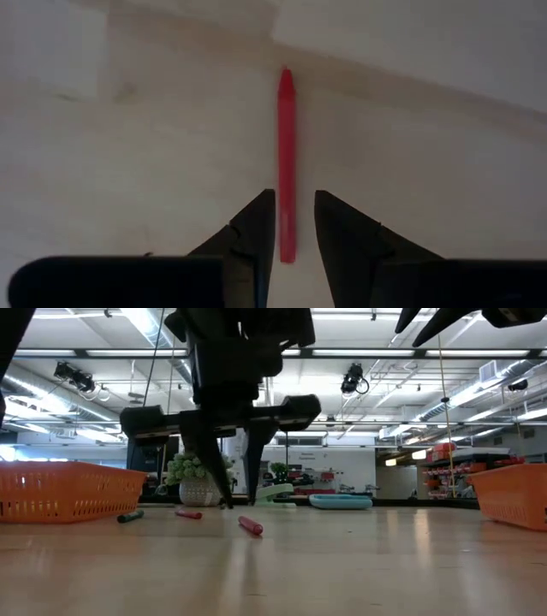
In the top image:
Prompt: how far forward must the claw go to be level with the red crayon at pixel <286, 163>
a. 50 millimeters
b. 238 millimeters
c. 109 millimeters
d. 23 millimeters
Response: d

